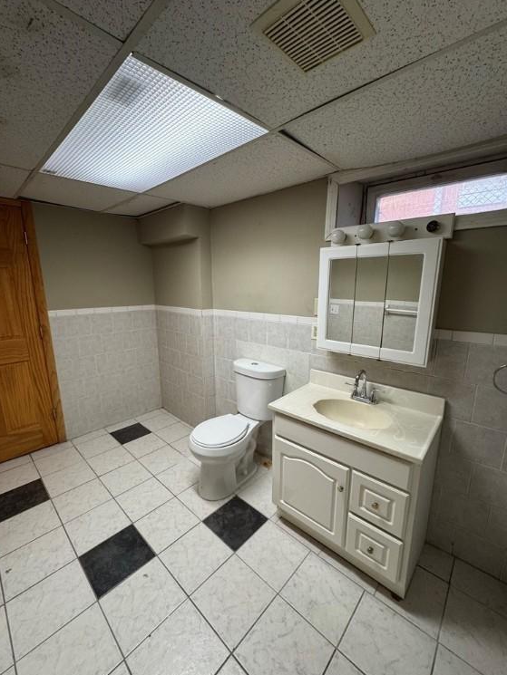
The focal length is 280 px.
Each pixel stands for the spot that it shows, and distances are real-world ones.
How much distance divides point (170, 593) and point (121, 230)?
2708 millimetres

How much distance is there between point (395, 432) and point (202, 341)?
1.69 m

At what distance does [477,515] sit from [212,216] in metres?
2.58

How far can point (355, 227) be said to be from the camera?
1.55m

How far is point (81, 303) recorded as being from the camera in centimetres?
248

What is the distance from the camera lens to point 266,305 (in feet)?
6.92

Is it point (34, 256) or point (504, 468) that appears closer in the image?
point (504, 468)

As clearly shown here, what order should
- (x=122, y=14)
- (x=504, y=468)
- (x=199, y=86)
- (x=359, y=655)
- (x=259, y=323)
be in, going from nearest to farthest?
1. (x=122, y=14)
2. (x=199, y=86)
3. (x=359, y=655)
4. (x=504, y=468)
5. (x=259, y=323)

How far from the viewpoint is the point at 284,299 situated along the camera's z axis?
199cm

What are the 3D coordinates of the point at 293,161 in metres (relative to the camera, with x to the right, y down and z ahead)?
(0.20, -0.89, 1.43)

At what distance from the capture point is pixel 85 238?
2445 millimetres

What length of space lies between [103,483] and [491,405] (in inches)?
95.0

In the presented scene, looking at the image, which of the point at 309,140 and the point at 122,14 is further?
the point at 309,140

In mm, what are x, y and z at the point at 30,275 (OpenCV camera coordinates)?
(-1743, -481, 2206)

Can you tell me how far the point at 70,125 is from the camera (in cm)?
111

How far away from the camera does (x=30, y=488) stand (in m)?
1.97

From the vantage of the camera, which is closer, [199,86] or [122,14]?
[122,14]

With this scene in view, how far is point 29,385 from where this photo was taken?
230 cm

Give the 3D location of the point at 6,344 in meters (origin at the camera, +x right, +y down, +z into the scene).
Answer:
(-1.89, 0.06, 2.16)

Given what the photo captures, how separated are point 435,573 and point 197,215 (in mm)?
2722

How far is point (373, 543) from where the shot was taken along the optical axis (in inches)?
50.5

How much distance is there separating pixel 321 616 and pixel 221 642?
44cm

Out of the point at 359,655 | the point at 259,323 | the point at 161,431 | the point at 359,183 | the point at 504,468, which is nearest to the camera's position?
the point at 359,655
